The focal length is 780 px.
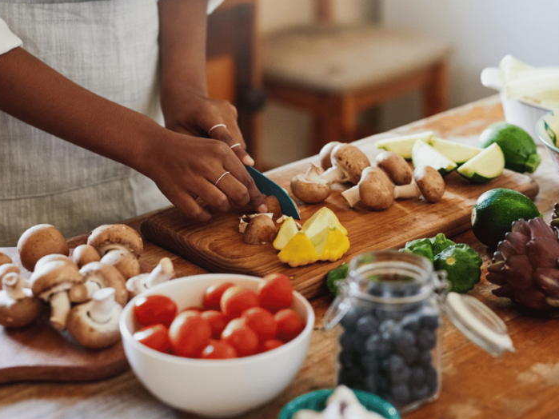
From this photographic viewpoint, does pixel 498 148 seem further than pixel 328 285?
Yes

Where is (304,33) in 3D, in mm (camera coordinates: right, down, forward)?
(107, -758, 3362)

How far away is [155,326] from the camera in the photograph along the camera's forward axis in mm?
851

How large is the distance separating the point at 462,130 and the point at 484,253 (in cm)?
58

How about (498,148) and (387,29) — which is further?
(387,29)

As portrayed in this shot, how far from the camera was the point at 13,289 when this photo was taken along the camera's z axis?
960 mm

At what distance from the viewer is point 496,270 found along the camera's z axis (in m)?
1.00

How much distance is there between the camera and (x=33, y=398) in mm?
897

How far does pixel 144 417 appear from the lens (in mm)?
859

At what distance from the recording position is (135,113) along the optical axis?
1.25m

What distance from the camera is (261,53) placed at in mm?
3178

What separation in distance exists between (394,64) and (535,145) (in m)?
1.65

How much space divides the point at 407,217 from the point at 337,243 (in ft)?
0.62

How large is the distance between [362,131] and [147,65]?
227 centimetres

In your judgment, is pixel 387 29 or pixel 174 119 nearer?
pixel 174 119

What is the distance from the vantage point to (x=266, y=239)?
117cm

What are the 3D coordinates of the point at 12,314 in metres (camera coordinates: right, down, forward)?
(-0.32, 0.13, 0.96)

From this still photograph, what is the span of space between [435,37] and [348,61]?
2.18 ft

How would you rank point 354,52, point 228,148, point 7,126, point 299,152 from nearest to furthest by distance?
point 228,148
point 7,126
point 354,52
point 299,152

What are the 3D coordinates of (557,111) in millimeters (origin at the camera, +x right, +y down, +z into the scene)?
(500, -176, 1384)

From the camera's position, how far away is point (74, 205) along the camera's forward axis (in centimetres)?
150

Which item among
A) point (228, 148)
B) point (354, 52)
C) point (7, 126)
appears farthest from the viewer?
point (354, 52)

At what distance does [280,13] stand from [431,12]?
2.27 ft
